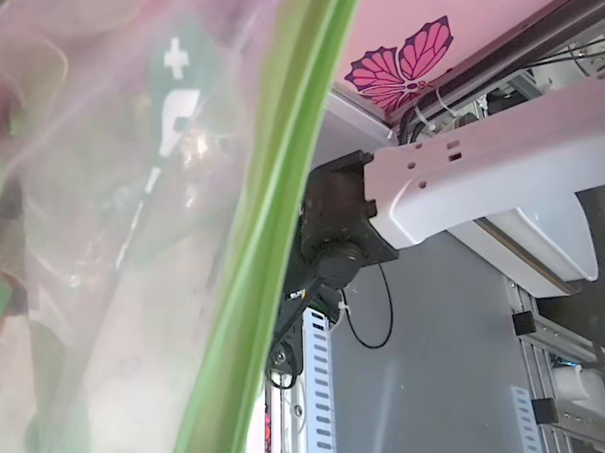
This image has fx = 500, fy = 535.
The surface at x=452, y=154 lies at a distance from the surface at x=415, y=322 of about 0.332 m.
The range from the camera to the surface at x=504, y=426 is 0.747 m.
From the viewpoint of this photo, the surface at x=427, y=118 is 0.801 m away.
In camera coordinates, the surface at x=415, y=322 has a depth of 0.687 m.
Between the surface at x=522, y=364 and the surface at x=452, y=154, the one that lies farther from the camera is the surface at x=522, y=364.
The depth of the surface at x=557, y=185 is 0.382 m.
